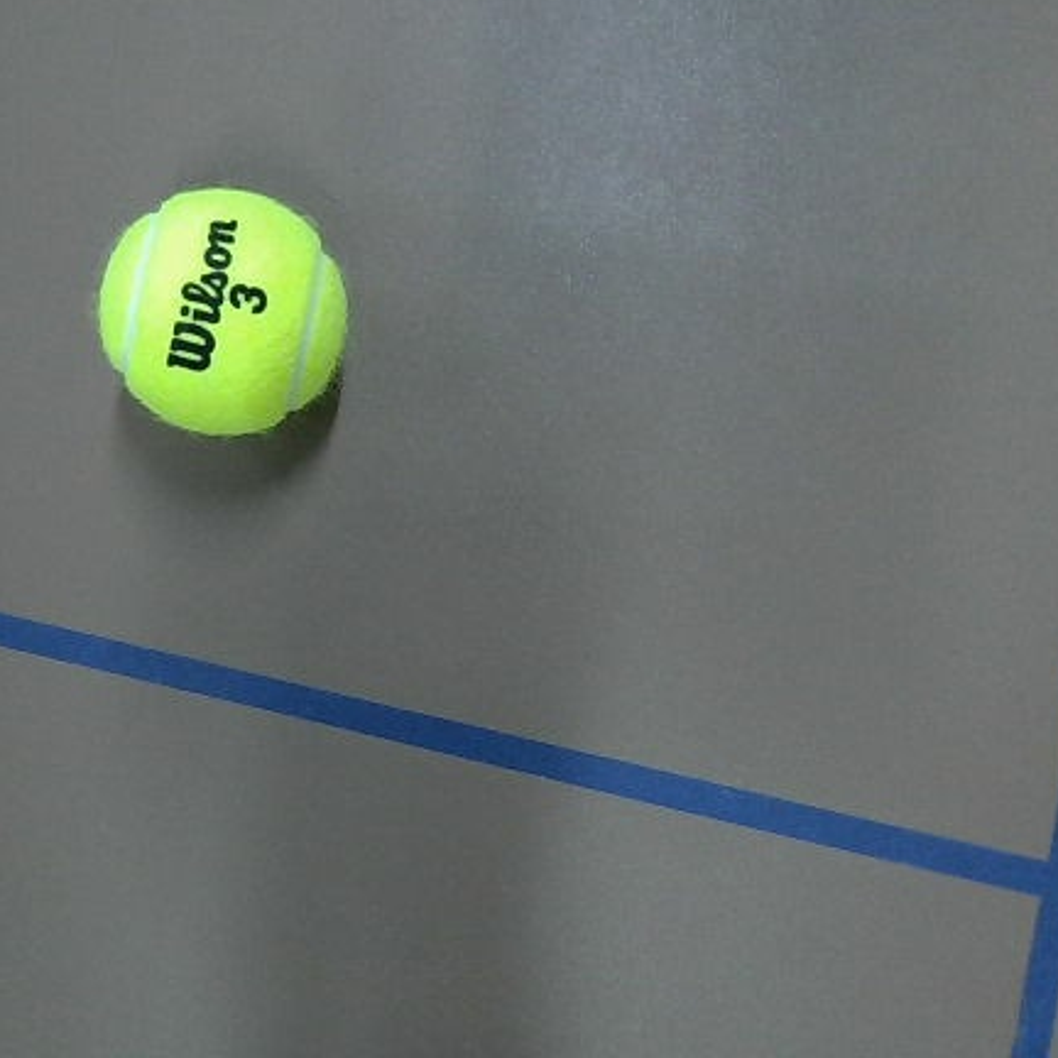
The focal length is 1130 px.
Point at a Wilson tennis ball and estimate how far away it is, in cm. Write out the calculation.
Pixel: (219, 300)
Edge pixels: (99, 312), (346, 312)
Apparent size = 346 − 99 = 247 px
Real size ≈ 6.7 cm
Depth = focal length × real size / apparent size = 1130 × 6.7 / 247 = 30.7 cm
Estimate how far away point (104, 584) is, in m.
0.353
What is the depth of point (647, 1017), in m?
0.327
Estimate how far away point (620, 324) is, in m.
0.346
